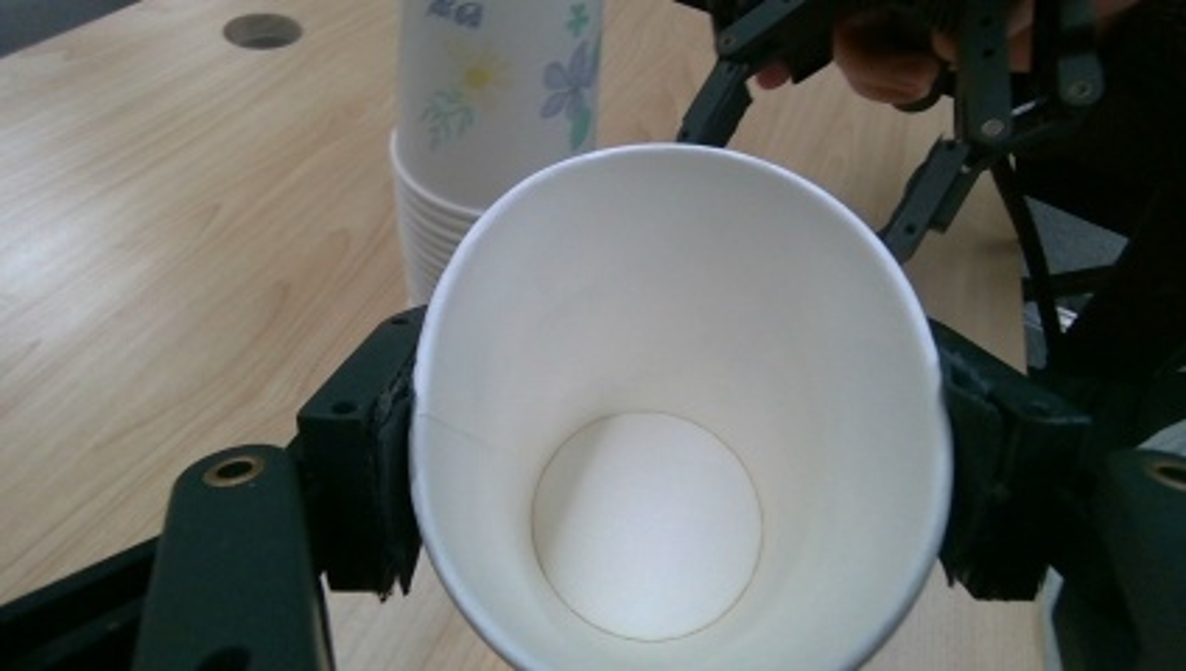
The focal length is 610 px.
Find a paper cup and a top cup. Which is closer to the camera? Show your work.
Paper cup: at (681, 451), depth ≈ 11.9 cm
Top cup: at (499, 60), depth ≈ 16.0 cm
Depths: 11.9 < 16.0
Answer: paper cup
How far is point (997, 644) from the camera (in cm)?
22.8
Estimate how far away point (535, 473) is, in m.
0.114
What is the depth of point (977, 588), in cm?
7.1
